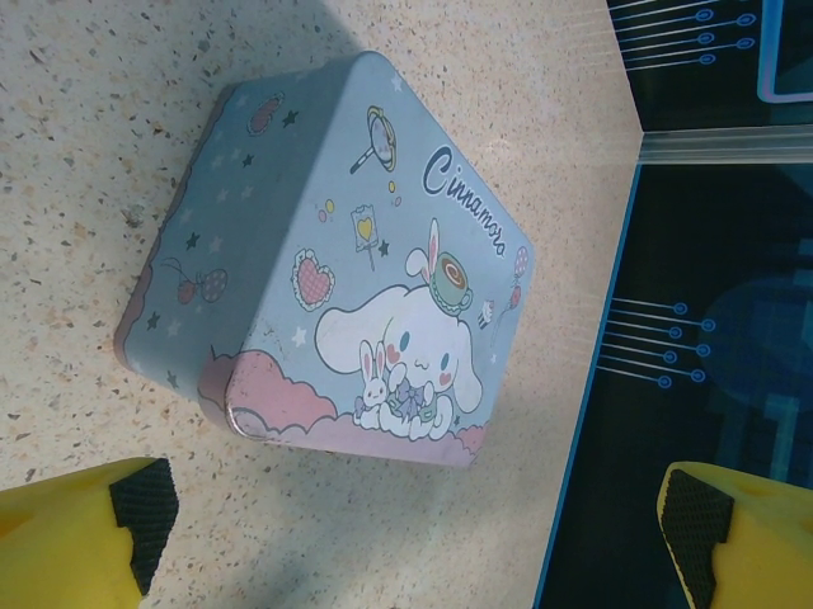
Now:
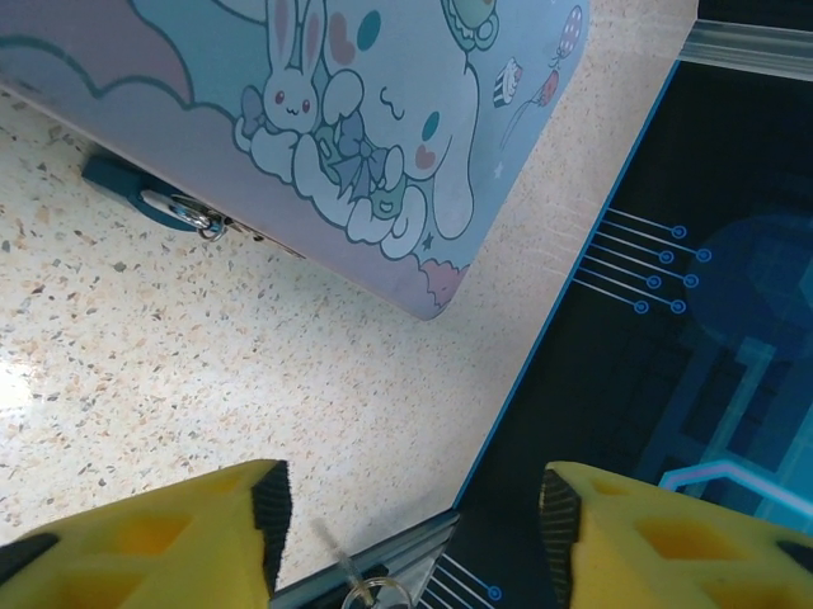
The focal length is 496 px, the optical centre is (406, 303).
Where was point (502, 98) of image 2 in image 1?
[485, 322]
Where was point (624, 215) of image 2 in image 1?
[627, 301]
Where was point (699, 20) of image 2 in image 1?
[646, 133]
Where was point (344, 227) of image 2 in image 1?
[407, 436]
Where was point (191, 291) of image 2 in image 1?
[306, 472]
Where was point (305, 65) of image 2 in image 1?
[378, 374]
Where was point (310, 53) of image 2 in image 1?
[380, 368]
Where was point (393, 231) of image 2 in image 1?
[434, 425]
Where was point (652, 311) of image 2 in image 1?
[675, 384]
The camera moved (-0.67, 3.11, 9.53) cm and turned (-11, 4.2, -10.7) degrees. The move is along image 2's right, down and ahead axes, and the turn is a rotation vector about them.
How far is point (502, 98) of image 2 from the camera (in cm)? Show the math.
Match in image 1: (485, 322)
Lens distortion: small
Without the rotation = (485, 322) rotated by (11, -4.2, 10.7) degrees = (453, 238)
Parallax in y = 238 - 98 = 140 px
Pixels from centre = 238 - 303 = -65 px
Depth = (focal length · move down - pixels from centre · move ahead) / parallax = (496 · 3.11 - (-65) · 9.53) / 140 = (1542.56 - (-619.45)) / 140 = 2162.01 / 140 = 15.4 cm
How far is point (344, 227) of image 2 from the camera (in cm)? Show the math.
Match in image 1: (407, 436)
Lens distortion: small
Without the rotation = (407, 436) rotated by (11, -4.2, 10.7) degrees = (356, 333)
Parallax in y = 333 - 227 = 106 px
Pixels from centre = 333 - 303 = 30 px
Depth = (focal length · move down - pixels from centre · move ahead) / parallax = (496 · 3.11 - 30 · 9.53) / 106 = (1542.56 - 285.9) / 106 = 1256.66 / 106 = 11.9 cm
